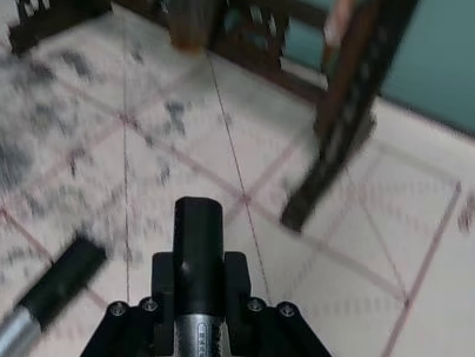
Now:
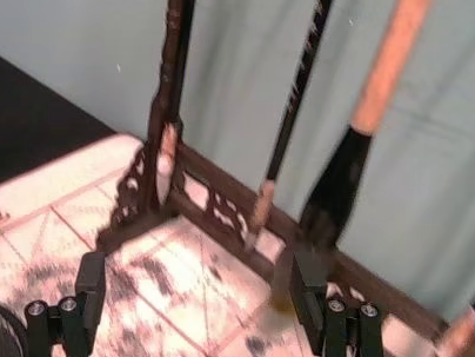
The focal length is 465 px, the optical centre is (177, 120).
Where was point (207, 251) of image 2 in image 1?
[129, 40]
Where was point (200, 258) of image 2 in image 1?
[122, 46]
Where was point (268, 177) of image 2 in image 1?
out of view
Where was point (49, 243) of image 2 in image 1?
out of view
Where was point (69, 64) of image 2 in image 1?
out of view
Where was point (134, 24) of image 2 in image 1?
out of view
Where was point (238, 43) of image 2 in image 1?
out of view
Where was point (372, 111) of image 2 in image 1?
out of view
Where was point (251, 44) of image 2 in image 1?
out of view
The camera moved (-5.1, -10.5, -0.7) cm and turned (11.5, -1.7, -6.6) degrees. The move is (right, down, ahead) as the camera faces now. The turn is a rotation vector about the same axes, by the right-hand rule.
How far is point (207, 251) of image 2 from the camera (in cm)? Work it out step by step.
Match in image 1: (129, 40)
Lens distortion: small
With the camera's turn undone = (129, 40) rotated by (-11.5, 1.7, 6.6) degrees = (148, 130)
Shift in y = 130 - 251 = -121 px
Pixels from centre = 130 - 120 = 10 px
Depth = (focal length * move down - pixels from centre * move ahead) / shift = (465 * (-10.5) - 10 * (-0.7)) / (-121) = (-4882.5 - (-7)) / (-121) = -4875.5 / (-121) = 40.3 cm
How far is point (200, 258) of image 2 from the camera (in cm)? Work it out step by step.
Match in image 1: (122, 46)
Lens distortion: small
With the camera's turn undone = (122, 46) rotated by (-11.5, 1.7, 6.6) degrees = (140, 135)
Shift in y = 135 - 258 = -123 px
Pixels from centre = 135 - 120 = 15 px
Depth = (focal length * move down - pixels from centre * move ahead) / shift = (465 * (-10.5) - 15 * (-0.7)) / (-123) = (-4882.5 - (-10.5)) / (-123) = -4872 / (-123) = 39.6 cm
